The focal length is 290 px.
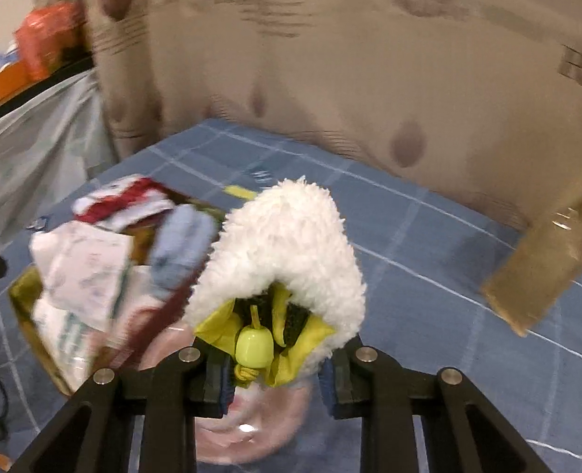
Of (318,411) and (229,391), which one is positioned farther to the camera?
(318,411)

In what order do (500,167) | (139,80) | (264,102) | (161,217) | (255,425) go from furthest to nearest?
(139,80) → (264,102) → (500,167) → (161,217) → (255,425)

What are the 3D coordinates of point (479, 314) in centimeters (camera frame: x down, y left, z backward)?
(8.4, -20.2, -25.2)

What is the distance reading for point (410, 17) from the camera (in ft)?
0.847

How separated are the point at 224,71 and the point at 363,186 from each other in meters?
0.355

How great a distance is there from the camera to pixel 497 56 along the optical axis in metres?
0.226

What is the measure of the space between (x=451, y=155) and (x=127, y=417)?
435mm

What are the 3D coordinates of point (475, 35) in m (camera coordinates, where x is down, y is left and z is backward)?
(-0.235, -0.224, -0.226)

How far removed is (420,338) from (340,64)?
365mm

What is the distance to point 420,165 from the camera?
395 millimetres

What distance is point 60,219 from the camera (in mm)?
340

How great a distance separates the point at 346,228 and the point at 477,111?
0.777 ft

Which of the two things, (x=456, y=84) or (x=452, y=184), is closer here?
(x=456, y=84)

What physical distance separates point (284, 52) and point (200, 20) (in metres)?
0.212

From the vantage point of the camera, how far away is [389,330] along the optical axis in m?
0.247

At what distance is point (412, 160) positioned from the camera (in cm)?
39.9

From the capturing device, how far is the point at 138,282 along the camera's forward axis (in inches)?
8.71

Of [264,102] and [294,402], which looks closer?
[294,402]

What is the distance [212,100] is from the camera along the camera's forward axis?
572 millimetres

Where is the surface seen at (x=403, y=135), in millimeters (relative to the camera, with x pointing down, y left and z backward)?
(-147, -167, -382)

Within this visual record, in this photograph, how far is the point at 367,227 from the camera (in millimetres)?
342

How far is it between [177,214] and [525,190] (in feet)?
1.479

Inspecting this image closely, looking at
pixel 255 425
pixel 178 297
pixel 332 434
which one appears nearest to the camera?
pixel 255 425
